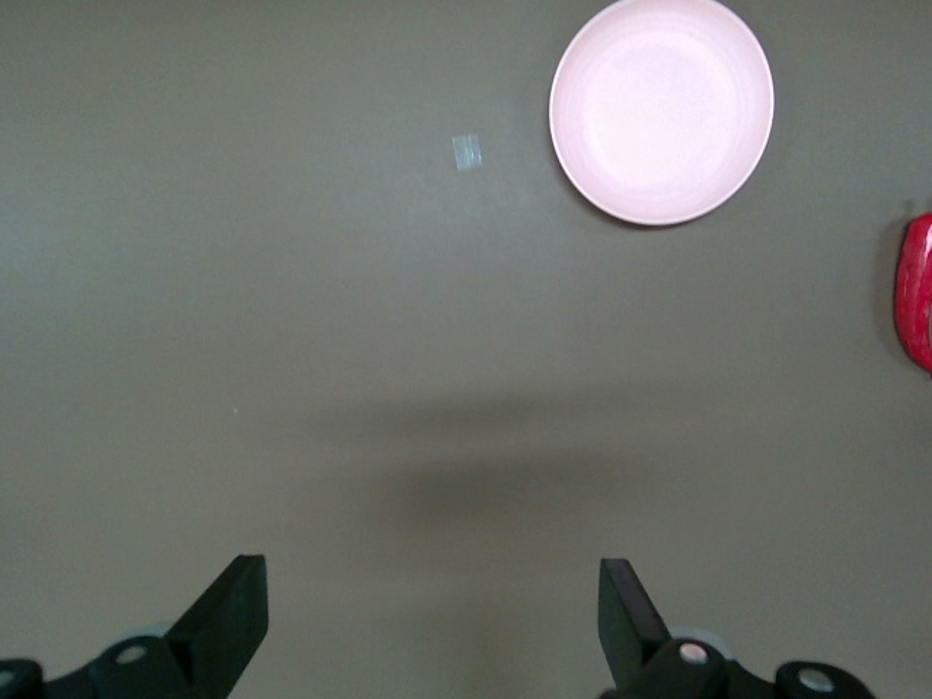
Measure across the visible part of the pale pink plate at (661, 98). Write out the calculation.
Actual size: about 19.5 cm
Edges: (551, 112), (772, 112)
Apparent size = 772 - 551 = 221 px
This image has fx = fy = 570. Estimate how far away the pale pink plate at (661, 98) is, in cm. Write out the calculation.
Distance from the camera = focal length * actual size / apparent size = 570 * 19.5 / 221 = 50.3 cm
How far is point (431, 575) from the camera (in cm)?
59.3
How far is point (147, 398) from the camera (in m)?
0.58
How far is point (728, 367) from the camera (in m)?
0.55
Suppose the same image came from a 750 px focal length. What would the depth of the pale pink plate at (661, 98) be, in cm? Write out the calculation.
Distance from the camera = focal length * actual size / apparent size = 750 * 19.5 / 221 = 66.2 cm
